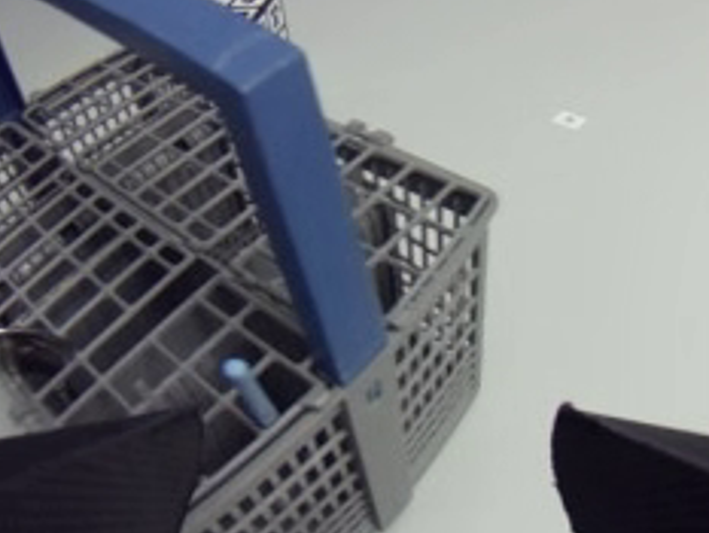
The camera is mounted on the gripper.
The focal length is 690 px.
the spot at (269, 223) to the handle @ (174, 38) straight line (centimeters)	4.2
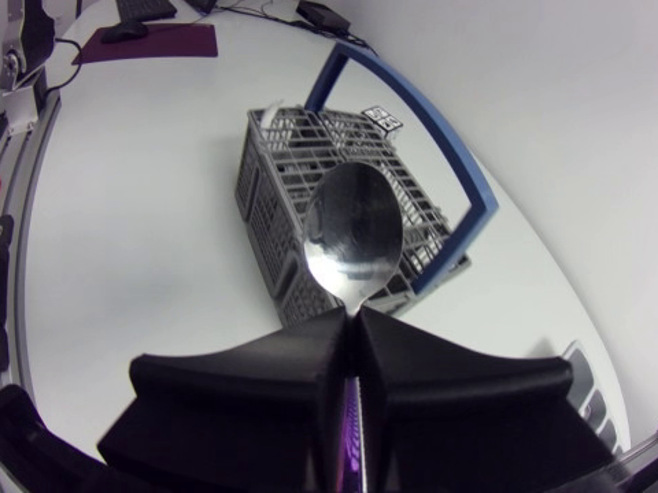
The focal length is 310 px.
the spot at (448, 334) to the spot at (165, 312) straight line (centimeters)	32.1
